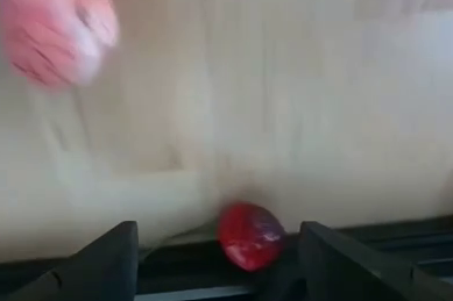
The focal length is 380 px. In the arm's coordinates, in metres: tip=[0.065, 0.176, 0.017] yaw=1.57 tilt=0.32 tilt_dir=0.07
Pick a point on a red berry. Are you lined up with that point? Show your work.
Red berry: pixel (249, 228)
Going straight down, the gripper lands at: (222, 176)
Offset right in the picture ≈ 0.009 m
Offset up in the picture ≈ -0.013 m
Picture right, in the arm's axes = (cos(yaw), sin(yaw)) = (cos(1.57), sin(1.57)) = (0.001, 1.000)
Picture up, in the arm's axes = (-sin(yaw), cos(yaw)) = (-1.000, 0.001)
Move = offset right × picture right + offset up × picture up = 0.009 × (0.001, 1.000) + (-0.013) × (-1.000, 0.001) = (0.013, 0.009) m
Goal = tip + move = (0.065, 0.176) + (0.013, 0.009) = (0.078, 0.185) m
Distance to move = √(0.013² + 0.009²) = 0.016 m
Lined up (within 0.02 m)? 0.016 < 0.02, so yes
